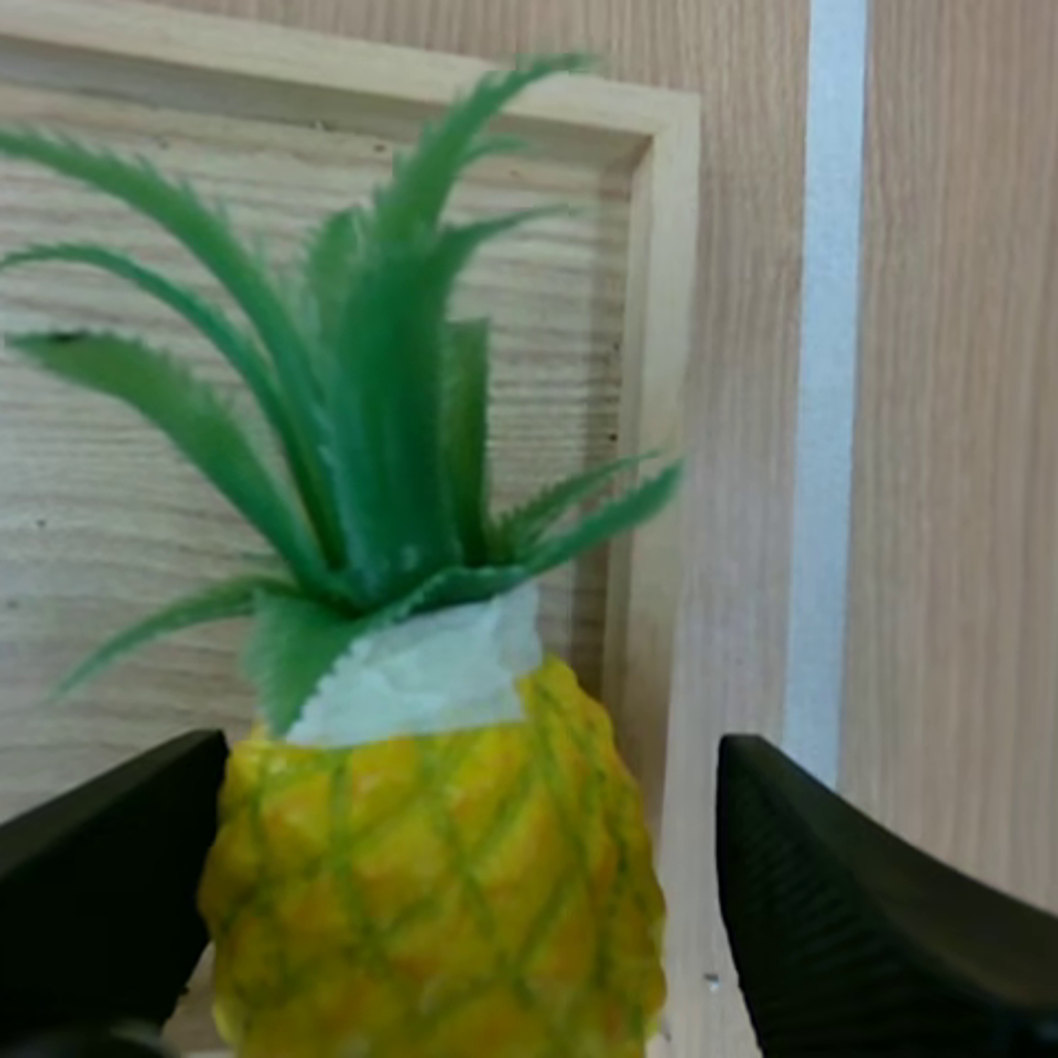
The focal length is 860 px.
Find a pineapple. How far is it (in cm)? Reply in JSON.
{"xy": [428, 882], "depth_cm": 8.6}
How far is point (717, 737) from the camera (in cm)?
16.2
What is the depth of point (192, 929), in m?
0.100
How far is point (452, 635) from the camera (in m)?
0.094
